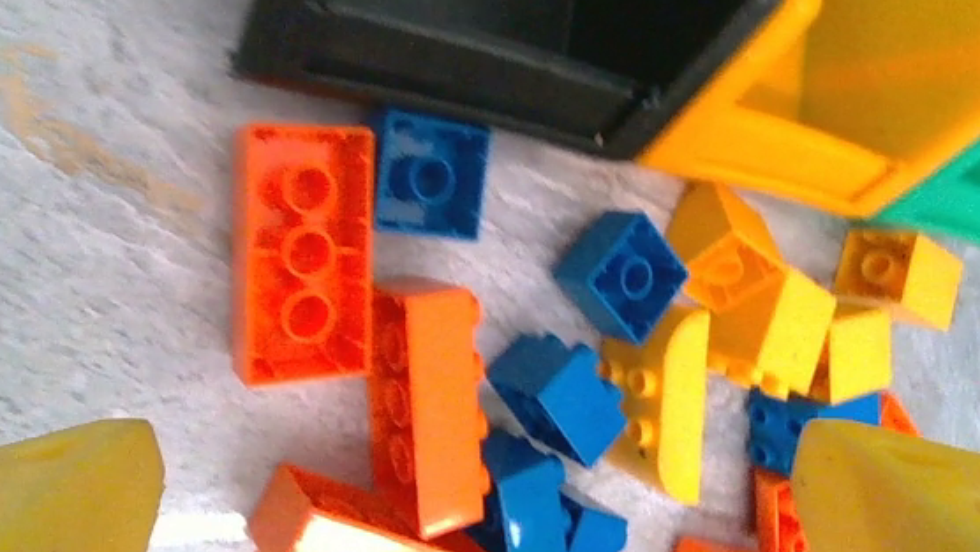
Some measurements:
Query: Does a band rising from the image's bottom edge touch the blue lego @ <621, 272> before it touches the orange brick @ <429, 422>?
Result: no
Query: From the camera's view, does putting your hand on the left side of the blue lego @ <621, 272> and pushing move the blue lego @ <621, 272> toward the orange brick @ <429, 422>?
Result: no
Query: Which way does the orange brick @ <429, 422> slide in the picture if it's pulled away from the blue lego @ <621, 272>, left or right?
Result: left
